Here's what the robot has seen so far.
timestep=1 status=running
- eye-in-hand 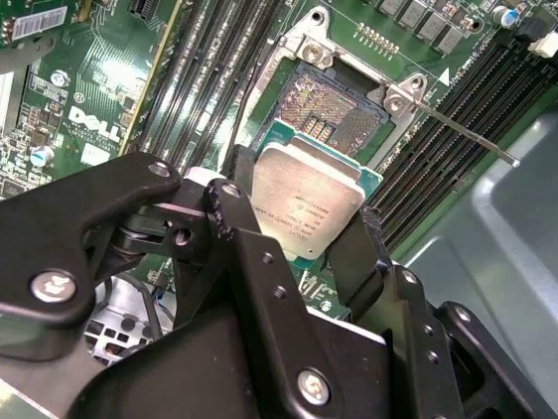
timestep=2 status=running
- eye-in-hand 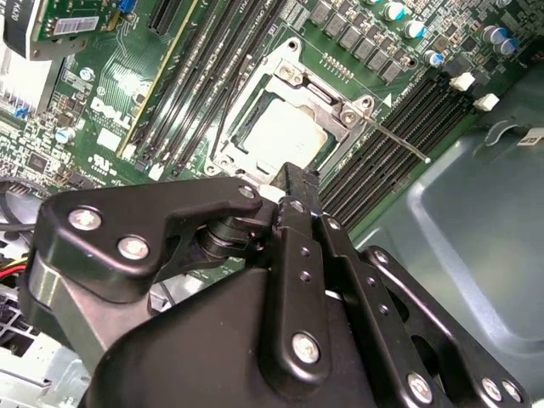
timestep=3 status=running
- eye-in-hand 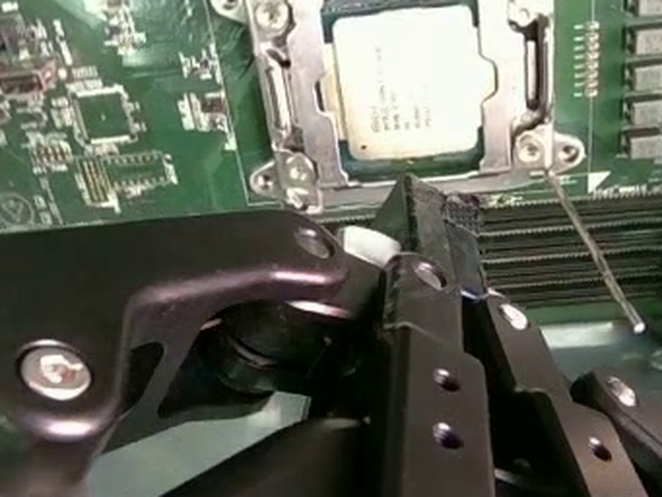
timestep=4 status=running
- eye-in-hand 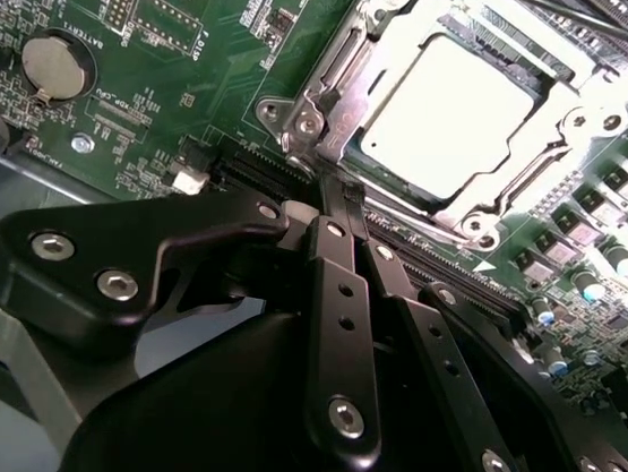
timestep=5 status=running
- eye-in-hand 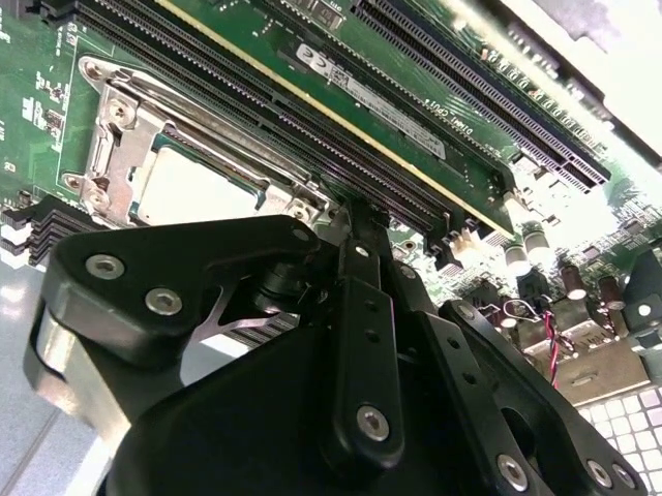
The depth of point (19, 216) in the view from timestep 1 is 6.9 cm.
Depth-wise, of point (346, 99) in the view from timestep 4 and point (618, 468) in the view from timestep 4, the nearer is point (618, 468) in the view from timestep 4.
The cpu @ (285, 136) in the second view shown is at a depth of 20.9 cm.
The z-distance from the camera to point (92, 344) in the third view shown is 7.6 cm.
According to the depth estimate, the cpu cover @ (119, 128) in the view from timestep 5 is 14.1 cm from the camera.
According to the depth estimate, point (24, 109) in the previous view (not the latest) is 15.1 cm from the camera.
